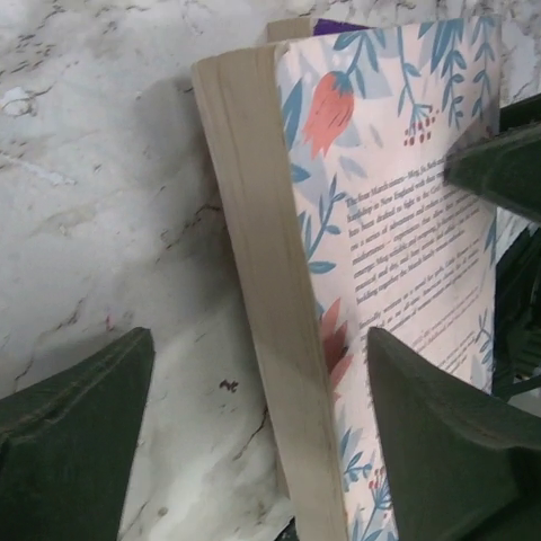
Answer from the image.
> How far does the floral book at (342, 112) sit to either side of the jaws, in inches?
1in right.
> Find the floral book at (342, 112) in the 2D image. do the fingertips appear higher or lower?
Lower.
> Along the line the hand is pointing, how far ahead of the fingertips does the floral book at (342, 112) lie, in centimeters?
About 4cm.
